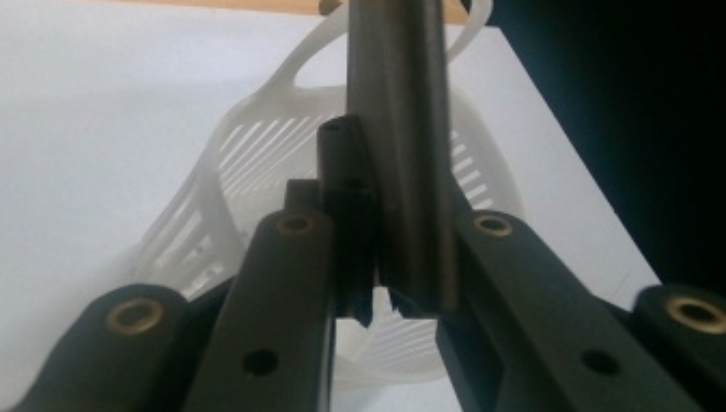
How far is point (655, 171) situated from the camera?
54.8 centimetres

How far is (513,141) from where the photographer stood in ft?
1.457

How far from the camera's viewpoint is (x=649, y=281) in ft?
1.649

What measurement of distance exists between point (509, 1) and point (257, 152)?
518 mm

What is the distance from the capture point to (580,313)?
64 millimetres

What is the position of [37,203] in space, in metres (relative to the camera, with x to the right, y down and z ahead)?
(-0.120, -0.001, 0.165)

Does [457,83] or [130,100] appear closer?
[130,100]

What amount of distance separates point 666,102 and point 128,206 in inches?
21.84

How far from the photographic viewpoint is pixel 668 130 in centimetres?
53.1

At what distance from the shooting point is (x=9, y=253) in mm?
153

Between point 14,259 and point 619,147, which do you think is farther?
point 619,147

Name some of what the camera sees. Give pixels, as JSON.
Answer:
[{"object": "basket", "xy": [235, 158]}]

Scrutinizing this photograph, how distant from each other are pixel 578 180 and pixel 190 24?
1.356 ft

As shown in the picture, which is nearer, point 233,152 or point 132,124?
point 233,152

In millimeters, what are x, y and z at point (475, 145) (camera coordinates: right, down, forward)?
(49, -27, 210)

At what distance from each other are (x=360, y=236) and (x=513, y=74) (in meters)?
0.486

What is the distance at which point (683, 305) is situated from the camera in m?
0.068

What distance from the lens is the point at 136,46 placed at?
0.223m
